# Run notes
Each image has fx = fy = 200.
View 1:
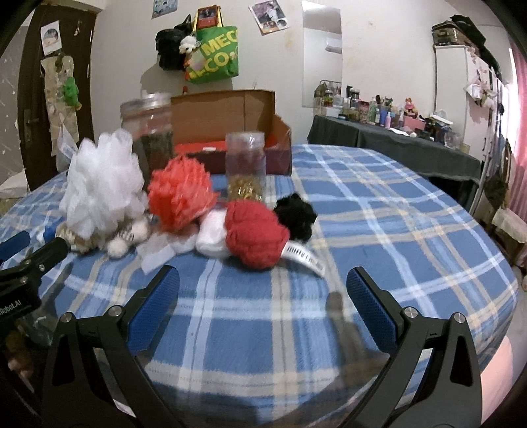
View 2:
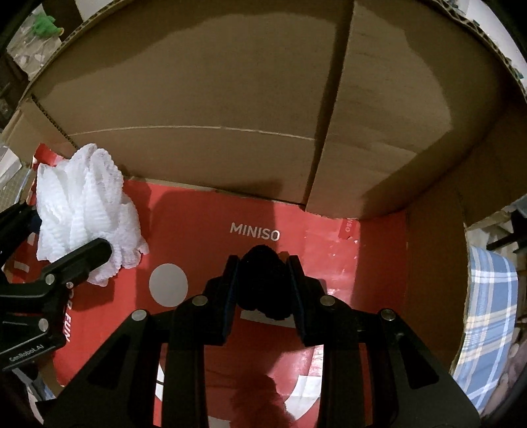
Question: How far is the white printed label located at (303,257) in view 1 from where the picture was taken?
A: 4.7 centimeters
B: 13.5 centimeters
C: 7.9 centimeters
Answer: B

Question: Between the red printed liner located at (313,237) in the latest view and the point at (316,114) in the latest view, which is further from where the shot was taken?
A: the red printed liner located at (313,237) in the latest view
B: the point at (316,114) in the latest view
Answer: A

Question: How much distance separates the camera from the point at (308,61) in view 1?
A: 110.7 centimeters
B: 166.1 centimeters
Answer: A

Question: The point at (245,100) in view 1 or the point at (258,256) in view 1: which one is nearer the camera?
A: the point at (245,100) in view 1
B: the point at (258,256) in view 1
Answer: B

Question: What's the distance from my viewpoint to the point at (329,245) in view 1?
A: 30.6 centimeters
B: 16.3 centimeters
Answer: B

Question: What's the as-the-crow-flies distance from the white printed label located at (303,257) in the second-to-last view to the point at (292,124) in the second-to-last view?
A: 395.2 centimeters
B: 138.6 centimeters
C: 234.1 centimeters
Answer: B

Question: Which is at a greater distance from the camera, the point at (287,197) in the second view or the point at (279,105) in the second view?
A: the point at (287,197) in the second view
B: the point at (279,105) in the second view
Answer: A

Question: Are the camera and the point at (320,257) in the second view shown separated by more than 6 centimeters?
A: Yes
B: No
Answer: A

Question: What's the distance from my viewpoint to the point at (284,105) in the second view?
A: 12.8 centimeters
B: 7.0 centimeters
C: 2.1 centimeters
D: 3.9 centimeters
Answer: B

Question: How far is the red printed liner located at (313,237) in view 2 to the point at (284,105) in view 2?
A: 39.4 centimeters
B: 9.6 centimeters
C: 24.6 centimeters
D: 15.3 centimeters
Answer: B

